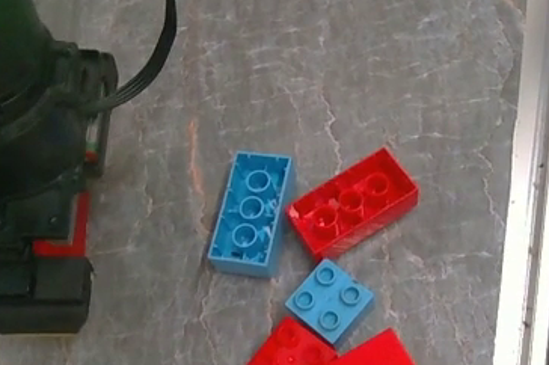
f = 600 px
The way the bright red lego brick at <376, 192> must go, vertically in the frame, to land at the small light blue brick at <329, 302> is down.
Centring the bright red lego brick at <376, 192> horizontally in the photo means moving it to the left.
